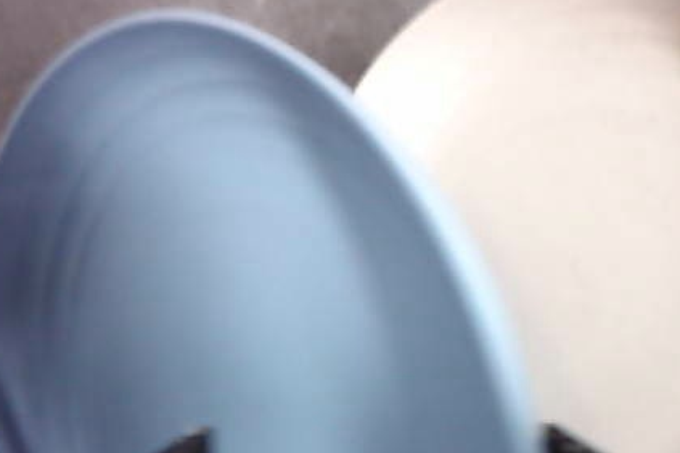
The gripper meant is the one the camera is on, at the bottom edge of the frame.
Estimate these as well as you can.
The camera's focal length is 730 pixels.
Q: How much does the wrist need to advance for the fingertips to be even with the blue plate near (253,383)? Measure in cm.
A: 4.2 cm
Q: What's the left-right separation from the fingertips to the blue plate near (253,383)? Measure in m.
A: Left by 0.029 m
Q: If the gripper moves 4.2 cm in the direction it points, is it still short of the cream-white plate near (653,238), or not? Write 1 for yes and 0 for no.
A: 1
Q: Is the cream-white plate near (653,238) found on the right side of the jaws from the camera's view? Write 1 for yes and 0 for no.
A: 1
